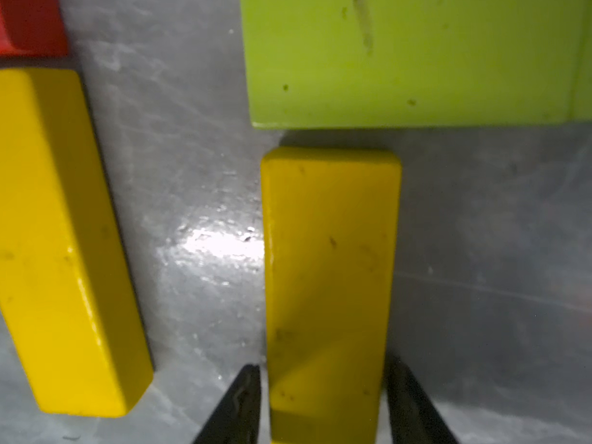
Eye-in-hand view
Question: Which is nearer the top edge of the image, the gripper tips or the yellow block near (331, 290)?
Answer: the yellow block near (331, 290)

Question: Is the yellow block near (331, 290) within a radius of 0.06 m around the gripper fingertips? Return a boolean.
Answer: true

